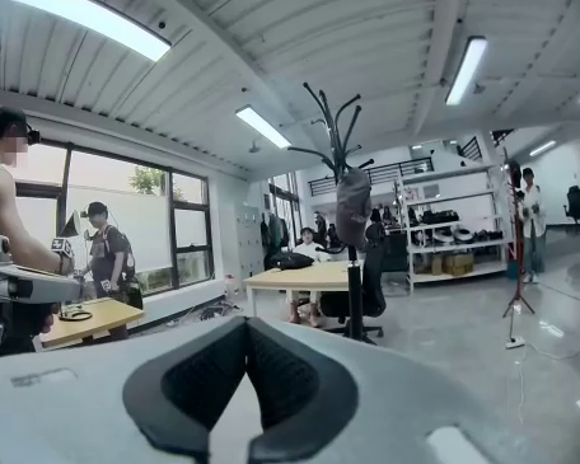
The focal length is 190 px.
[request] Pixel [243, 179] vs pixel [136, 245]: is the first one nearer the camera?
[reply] No.
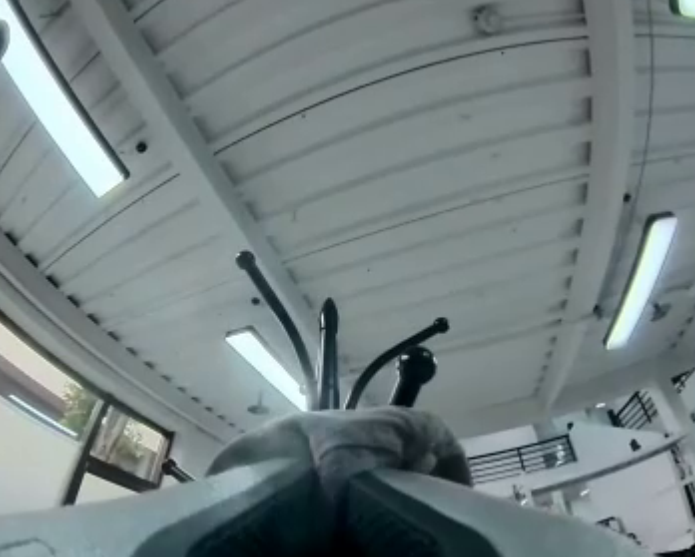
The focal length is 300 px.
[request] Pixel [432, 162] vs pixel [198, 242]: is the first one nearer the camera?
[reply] Yes.
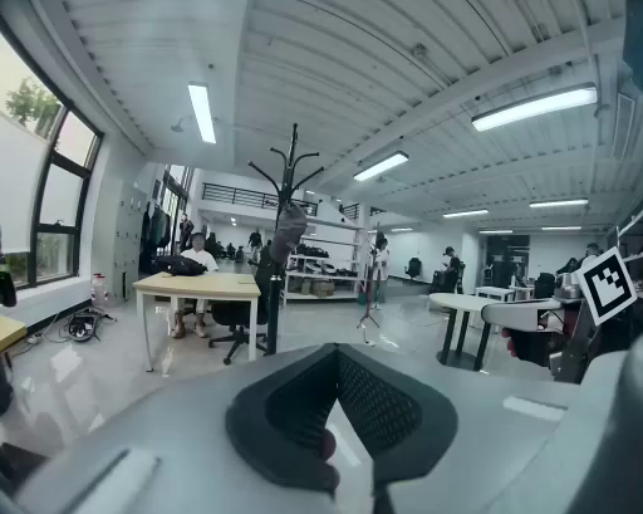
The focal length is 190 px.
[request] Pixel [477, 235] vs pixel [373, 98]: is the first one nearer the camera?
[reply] No.
